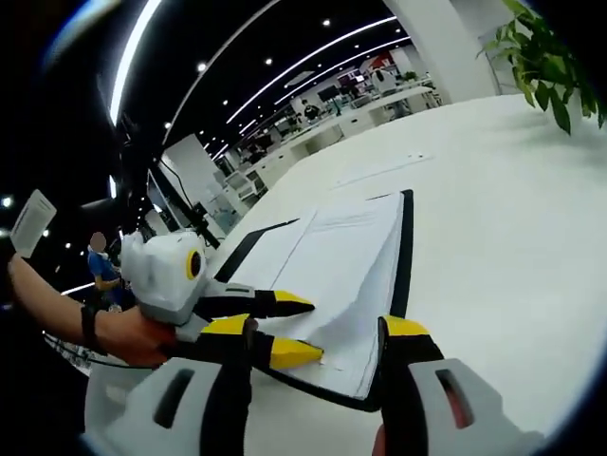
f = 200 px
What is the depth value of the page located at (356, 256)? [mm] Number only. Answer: 256
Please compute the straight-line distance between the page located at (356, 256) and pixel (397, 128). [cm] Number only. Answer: 67.6
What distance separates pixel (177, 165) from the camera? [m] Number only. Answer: 3.630
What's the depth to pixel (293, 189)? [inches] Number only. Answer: 28.3
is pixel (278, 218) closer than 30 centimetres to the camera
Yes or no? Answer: no
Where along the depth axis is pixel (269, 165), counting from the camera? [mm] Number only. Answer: 2777
